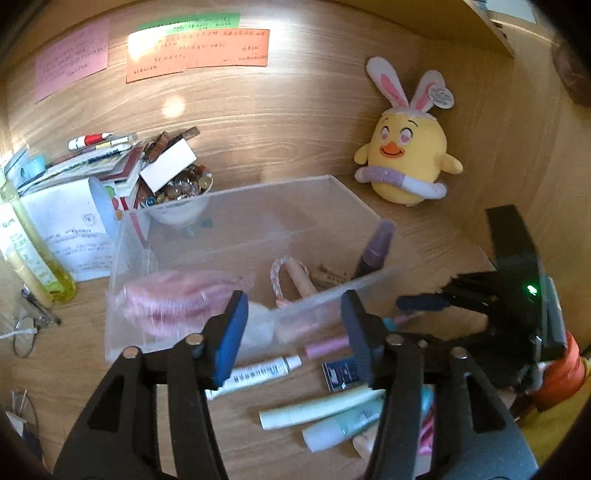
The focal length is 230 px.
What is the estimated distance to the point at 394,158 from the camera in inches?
12.88

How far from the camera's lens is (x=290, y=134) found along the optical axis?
35.6cm

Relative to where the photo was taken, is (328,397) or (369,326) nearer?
(369,326)

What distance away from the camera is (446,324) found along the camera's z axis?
0.211 m

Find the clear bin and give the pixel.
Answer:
(236, 207)

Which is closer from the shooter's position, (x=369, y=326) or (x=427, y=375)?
(x=427, y=375)

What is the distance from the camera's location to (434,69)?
0.946 feet

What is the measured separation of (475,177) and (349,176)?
0.259m

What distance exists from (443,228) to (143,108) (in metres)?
0.526

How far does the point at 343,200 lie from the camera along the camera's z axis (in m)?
0.270

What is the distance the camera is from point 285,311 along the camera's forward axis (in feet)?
0.451

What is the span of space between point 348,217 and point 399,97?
0.268 metres

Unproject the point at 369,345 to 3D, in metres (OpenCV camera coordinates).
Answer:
(0.027, 0.038, 0.074)

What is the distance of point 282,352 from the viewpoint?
0.606 feet

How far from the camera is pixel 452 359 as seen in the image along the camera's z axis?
0.060 metres

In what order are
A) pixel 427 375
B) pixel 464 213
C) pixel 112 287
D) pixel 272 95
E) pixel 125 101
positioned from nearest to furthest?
pixel 427 375, pixel 112 287, pixel 125 101, pixel 272 95, pixel 464 213

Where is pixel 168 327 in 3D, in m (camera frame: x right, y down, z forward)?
(-0.078, 0.053, 0.116)

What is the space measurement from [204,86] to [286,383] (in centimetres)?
36.9
